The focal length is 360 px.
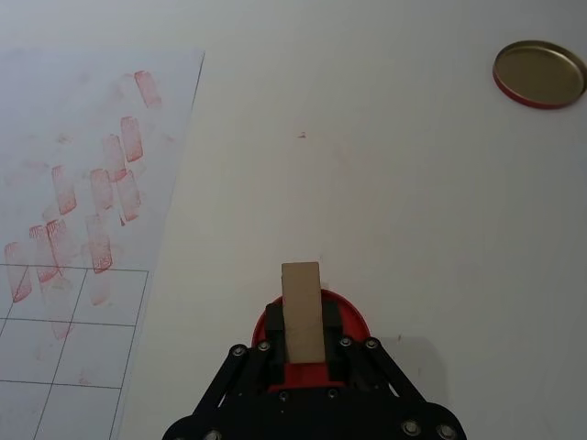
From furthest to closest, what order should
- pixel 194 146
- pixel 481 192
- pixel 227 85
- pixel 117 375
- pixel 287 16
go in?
pixel 287 16
pixel 227 85
pixel 194 146
pixel 481 192
pixel 117 375

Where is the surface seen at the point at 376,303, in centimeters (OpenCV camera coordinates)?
(4.9, 4.8, 20.9)

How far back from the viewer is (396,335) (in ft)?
0.659

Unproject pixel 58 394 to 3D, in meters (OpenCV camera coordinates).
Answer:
(-0.127, 0.095, 0.194)

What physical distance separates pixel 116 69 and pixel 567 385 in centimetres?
37.3

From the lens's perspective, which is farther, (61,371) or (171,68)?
(171,68)

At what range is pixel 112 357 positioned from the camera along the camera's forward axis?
0.202 meters

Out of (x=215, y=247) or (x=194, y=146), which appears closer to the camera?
(x=215, y=247)

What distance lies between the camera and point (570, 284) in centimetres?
20.9

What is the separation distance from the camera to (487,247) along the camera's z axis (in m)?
0.221

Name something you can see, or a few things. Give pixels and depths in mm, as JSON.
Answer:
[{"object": "round gold-and-red tin lid", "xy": [540, 74], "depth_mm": 274}, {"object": "stamp", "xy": [302, 285], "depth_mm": 166}]

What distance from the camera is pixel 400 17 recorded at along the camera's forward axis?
30.5 cm

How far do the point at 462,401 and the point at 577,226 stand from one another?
0.133 meters

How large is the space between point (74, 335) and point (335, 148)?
20.3 centimetres

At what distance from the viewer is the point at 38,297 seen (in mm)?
218

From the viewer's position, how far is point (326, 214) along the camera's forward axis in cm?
23.6

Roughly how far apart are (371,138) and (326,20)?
12.5cm

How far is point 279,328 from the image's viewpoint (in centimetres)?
15.8
